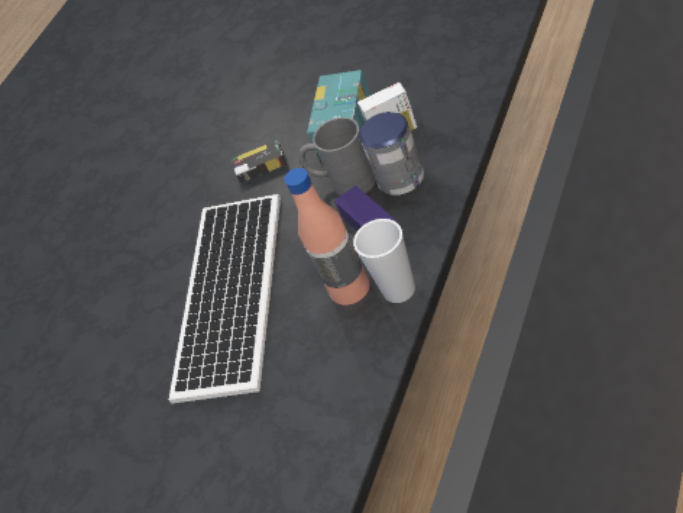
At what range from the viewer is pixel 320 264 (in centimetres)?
123.6

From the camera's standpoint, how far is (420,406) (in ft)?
6.227

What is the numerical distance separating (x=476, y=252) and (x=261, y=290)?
2.876 feet

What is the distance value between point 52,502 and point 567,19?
1.910 metres

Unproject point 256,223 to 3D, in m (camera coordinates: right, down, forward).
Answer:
(-0.131, -0.050, 1.434)

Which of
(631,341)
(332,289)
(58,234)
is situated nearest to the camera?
(631,341)

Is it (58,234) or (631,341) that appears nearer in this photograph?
(631,341)

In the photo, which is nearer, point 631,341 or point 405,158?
point 631,341

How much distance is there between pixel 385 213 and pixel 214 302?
0.281 meters

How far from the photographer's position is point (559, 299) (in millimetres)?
646

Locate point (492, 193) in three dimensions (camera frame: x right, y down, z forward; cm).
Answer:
(36.2, -15.1, 221.1)

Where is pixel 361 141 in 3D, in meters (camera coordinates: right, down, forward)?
(0.029, -0.167, 1.347)

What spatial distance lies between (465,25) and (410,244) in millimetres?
493

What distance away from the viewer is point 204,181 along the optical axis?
1.561m

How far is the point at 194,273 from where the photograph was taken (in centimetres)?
141.0

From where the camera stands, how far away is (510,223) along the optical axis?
213.5 centimetres

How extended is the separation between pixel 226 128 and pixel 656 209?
33.16 inches

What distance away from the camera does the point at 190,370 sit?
4.222 ft

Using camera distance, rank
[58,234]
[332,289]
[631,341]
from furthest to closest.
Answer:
[58,234]
[332,289]
[631,341]

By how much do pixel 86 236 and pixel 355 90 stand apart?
0.514 meters

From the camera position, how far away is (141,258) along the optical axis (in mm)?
1488

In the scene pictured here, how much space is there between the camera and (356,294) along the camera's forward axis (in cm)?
128.7

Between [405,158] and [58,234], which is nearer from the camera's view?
[405,158]
